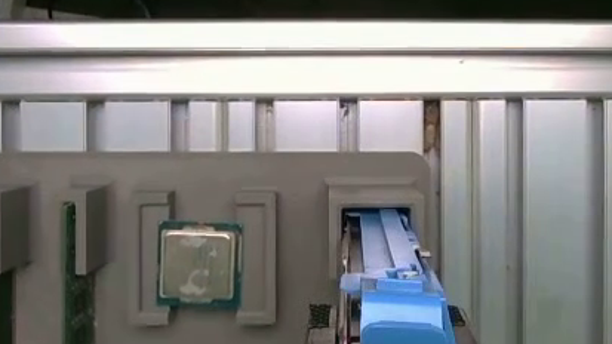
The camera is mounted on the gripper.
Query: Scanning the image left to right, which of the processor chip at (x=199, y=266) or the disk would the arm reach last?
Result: The disk.
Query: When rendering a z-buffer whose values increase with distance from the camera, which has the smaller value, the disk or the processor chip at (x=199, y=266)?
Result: The disk.
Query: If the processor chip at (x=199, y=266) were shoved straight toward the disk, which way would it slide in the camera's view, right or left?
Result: Right.
